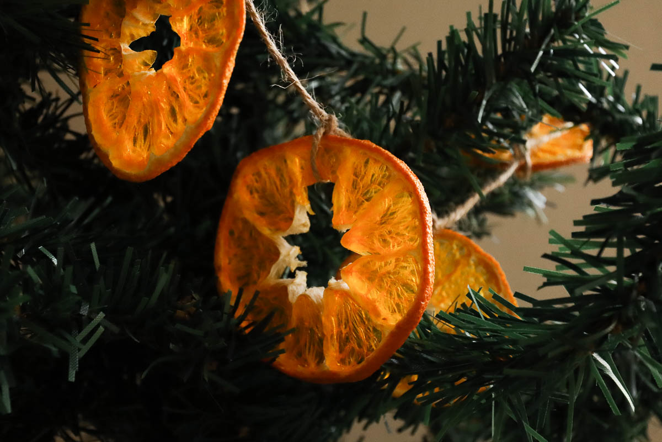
For this image, determine the depth of the surface at column 463, row 49.
Answer: 24.9 centimetres
For this image, determine the depth of the dried orange slice @ column 361, row 287.
Answer: 22.1 centimetres
In this picture, how far from the camera is the surface at column 245, row 340?
Answer: 21.8 centimetres
closer to camera: the surface at column 436, row 151 or the surface at column 384, row 323?
Answer: the surface at column 384, row 323
dist the surface at column 463, row 49 to the dried orange slice @ column 361, row 287?
Answer: 8.1 centimetres
Please compute the straight-line distance between the surface at column 384, row 323 and the surface at column 436, row 151.
Answer: 6.8 centimetres
